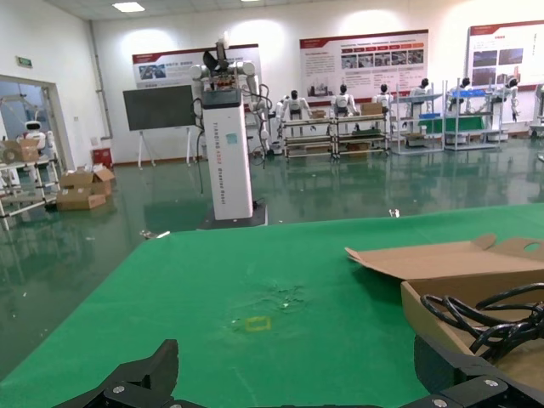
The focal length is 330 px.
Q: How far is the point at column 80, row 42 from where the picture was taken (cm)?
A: Roughly 628.3 centimeters.
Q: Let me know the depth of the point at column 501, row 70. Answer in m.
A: About 6.190 meters.
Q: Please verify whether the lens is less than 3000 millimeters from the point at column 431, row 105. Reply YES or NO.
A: NO.
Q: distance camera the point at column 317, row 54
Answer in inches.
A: I'd say 252.2 inches.
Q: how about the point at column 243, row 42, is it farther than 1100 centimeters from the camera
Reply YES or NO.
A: NO.
